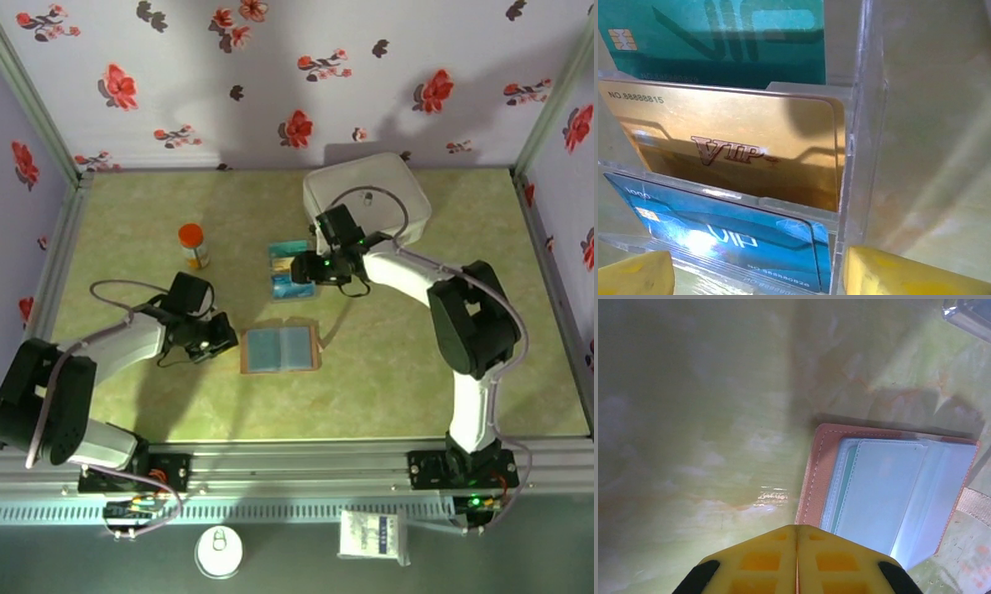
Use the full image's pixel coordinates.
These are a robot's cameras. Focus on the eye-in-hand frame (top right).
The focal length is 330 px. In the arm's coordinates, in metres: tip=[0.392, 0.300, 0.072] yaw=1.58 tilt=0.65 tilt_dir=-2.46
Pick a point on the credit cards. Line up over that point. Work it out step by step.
Credit cards: at (716, 17)
Spot straight below the gripper: (784, 246)
Gap right in the image ~ -0.009 m
Gap up in the image ~ 0.073 m
Image right, in the arm's axes = (cos(yaw), sin(yaw)) = (cos(1.58), sin(1.58)) = (-0.009, 1.000)
Image up, in the arm's axes = (-sin(yaw), cos(yaw)) = (-1.000, -0.009)
Move = gap right * image right + gap up * image up = -0.009 * (-0.009, 1.000) + 0.073 * (-1.000, -0.009) = (-0.073, -0.010) m
New position = tip + move = (0.392, 0.300) + (-0.073, -0.010) = (0.319, 0.290) m
Length of the move = sqrt((-0.073)**2 + (-0.010)**2) = 0.074 m
Lined up to begin with (within 0.02 m)? 0.074 >= 0.02, so no
